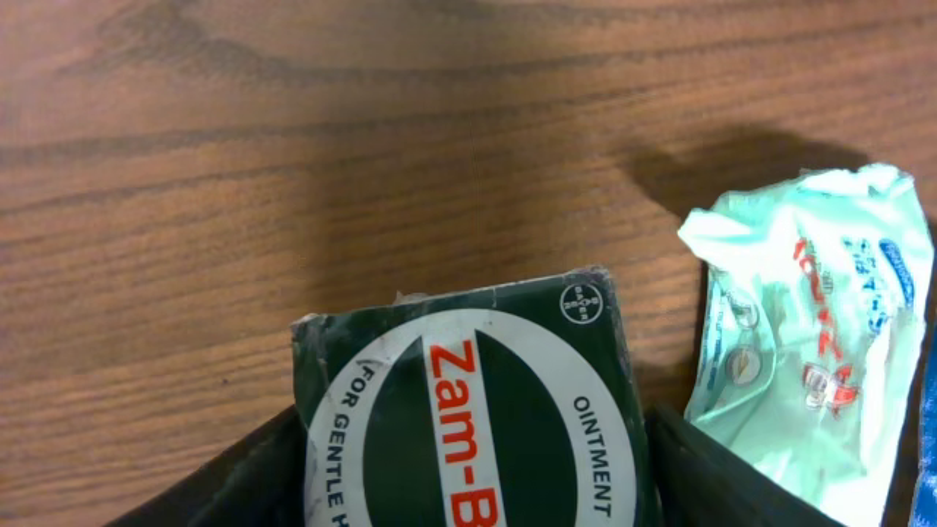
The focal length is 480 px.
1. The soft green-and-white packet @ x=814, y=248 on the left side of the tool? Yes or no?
No
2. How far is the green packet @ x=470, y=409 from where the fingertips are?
2.1 centimeters
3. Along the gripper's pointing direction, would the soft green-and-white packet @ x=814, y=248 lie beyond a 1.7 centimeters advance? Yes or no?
Yes
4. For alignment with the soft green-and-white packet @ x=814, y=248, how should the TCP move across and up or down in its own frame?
Right: 8.5 centimeters, then up: 2.5 centimeters
